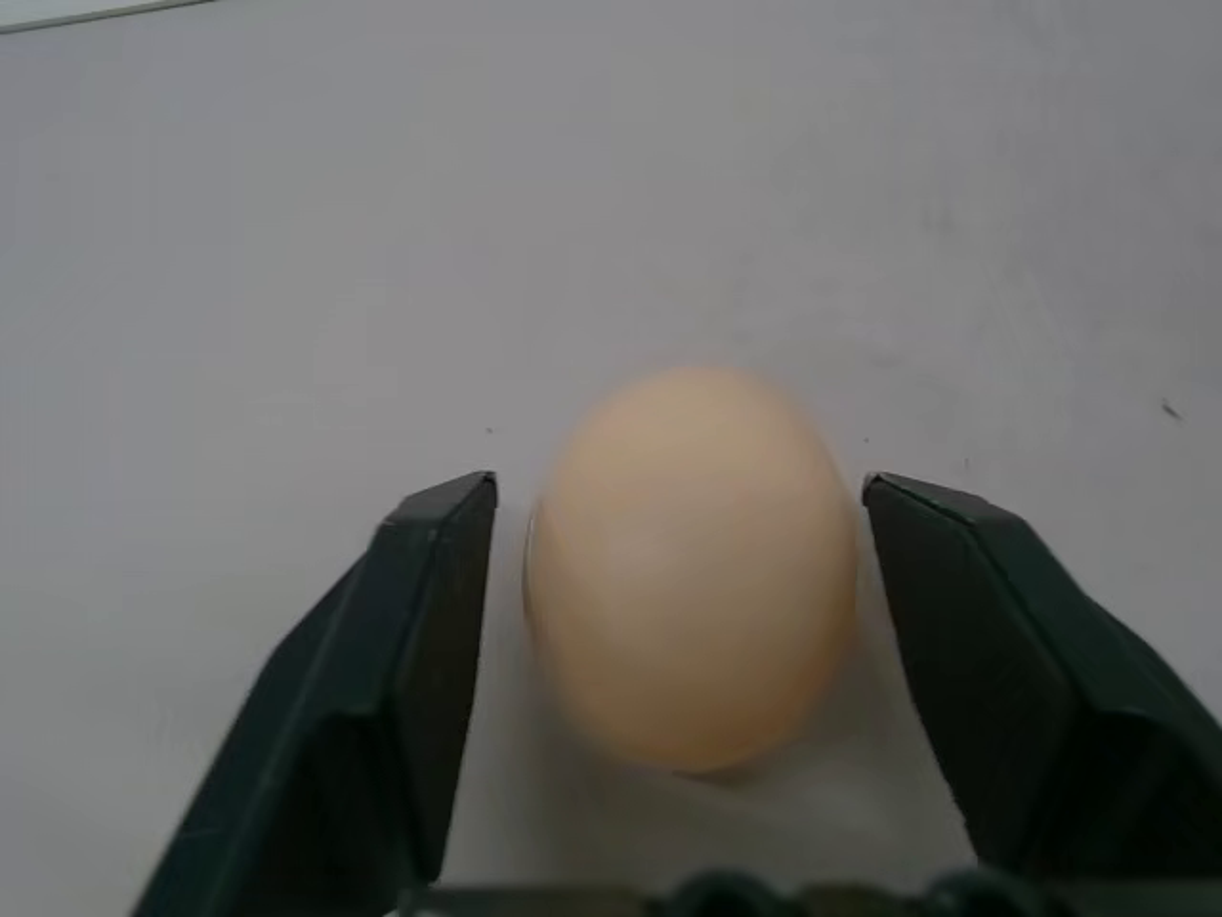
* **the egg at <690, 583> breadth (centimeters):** 3.8
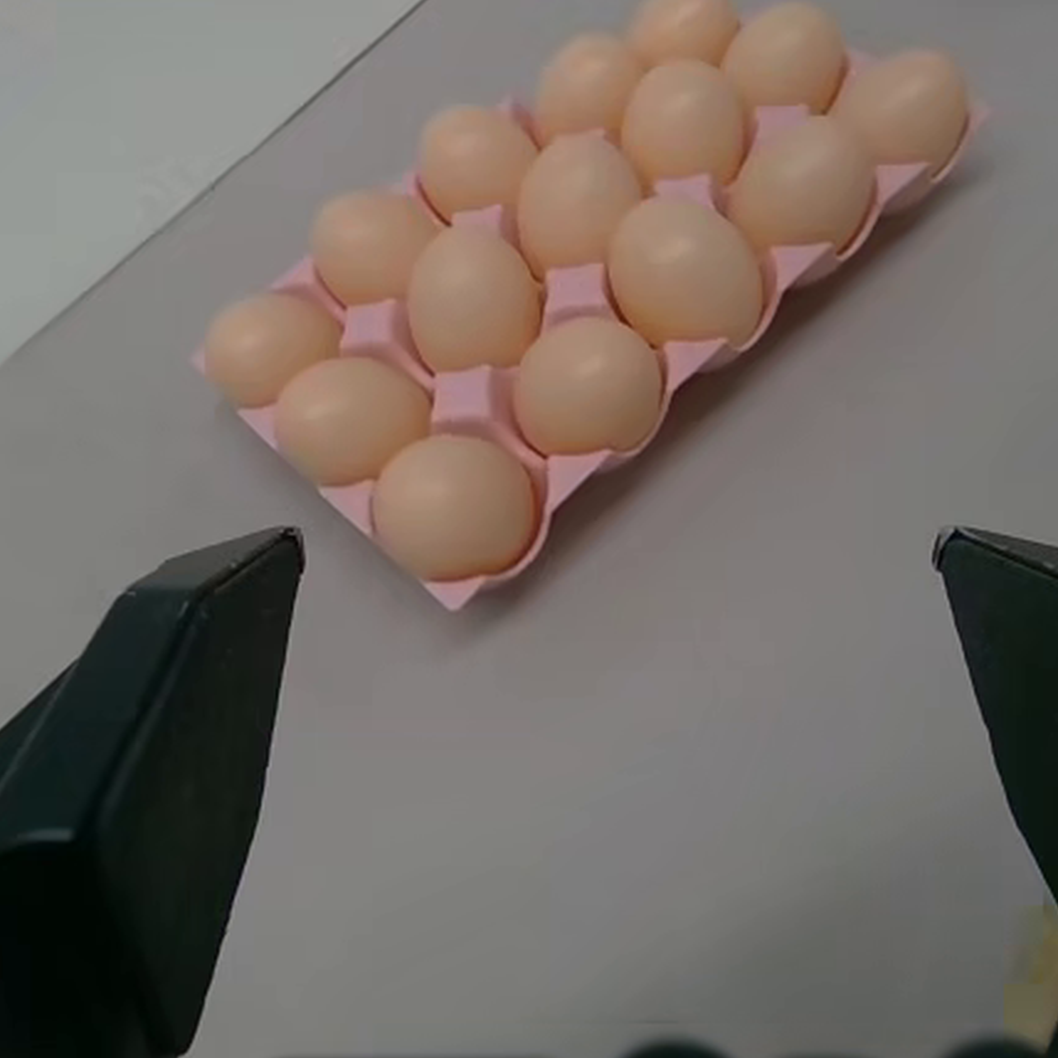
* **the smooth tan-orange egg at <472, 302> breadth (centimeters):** 3.8
